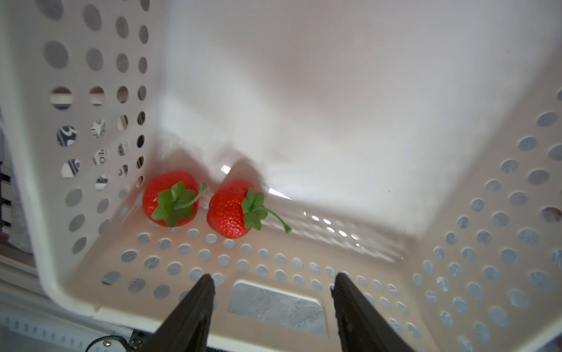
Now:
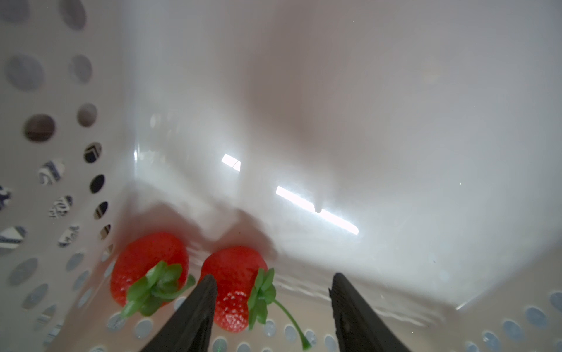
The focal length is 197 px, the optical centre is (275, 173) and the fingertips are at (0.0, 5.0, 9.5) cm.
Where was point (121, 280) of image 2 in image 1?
[152, 194]
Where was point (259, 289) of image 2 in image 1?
[252, 204]
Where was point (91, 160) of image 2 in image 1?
[140, 98]
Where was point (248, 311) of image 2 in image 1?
[246, 221]
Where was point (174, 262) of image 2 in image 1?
[189, 188]
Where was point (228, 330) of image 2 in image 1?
[229, 236]
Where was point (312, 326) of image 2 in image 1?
[299, 256]
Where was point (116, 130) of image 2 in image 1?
[155, 79]
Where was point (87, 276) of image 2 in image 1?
[126, 192]
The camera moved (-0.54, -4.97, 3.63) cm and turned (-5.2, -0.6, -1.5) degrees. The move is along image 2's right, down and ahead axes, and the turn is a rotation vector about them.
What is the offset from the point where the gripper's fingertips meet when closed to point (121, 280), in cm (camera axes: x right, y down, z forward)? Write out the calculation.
In image 1: (152, 194)
Lens distortion: small
Without the rotation = (152, 194) rotated by (5.2, 0.6, 1.5) degrees = (155, 173)
Shift in y = 173 − 280 = -107 px
Pixels from centre = 173 − 173 = 0 px
Depth = (focal length × move down − pixels from centre × move ahead) / shift = (197 × (-4.97) − 0 × 3.63) / (-107) = (-979.09 − 0) / (-107) = -979.09 / (-107) = 9.2 cm
Right of the camera ≈ -7.2 cm
Down from the camera ≈ 4.7 cm
From the fingertips = (right, down, depth) − fingertips = (-7.2, 4.7, 9.2) − (0.0, 5.0, 9.5) = (-7.2, -0.3, -0.3) cm
Between the fingers? no
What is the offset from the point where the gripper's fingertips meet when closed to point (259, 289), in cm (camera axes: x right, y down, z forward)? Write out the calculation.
In image 1: (252, 204)
Lens distortion: small
Without the rotation = (252, 204) rotated by (5.2, 0.6, 1.5) degrees = (254, 185)
Shift in y = 185 − 289 = -104 px
Pixels from centre = 185 − 173 = 12 px
Depth = (focal length × move down − pixels from centre × move ahead) / shift = (197 × (-4.97) − 12 × 3.63) / (-104) = (-979.09 − 43.56) / (-104) = -1022.65 / (-104) = 9.8 cm
Right of the camera ≈ -0.8 cm
Down from the camera ≈ 5.4 cm
From the fingertips = (right, down, depth) − fingertips = (-0.8, 5.4, 9.8) − (0.0, 5.0, 9.5) = (-0.8, 0.4, 0.3) cm
Between the fingers? yes
